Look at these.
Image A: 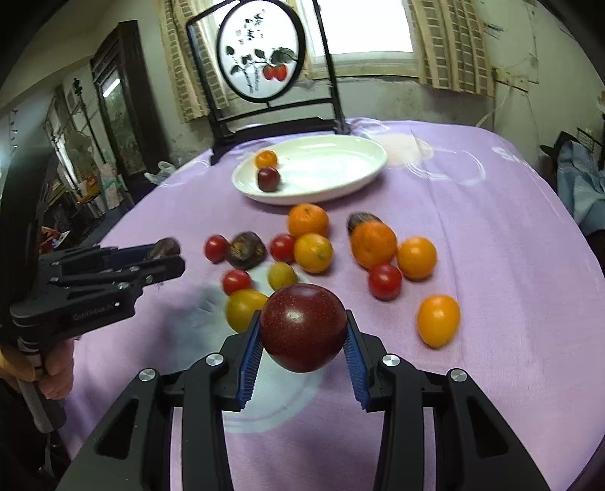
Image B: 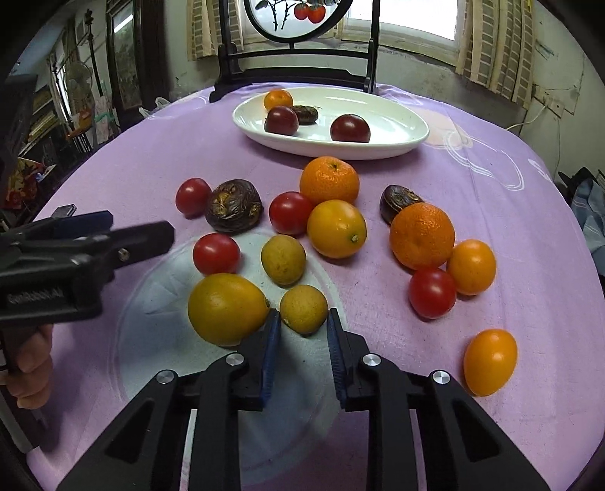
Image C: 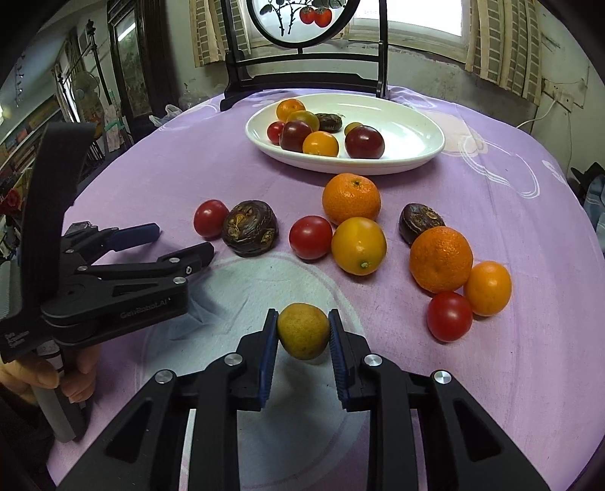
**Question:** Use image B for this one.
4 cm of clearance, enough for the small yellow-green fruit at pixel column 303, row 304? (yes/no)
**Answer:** yes

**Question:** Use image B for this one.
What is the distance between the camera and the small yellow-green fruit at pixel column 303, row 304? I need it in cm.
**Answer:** It's 11.2 cm away.

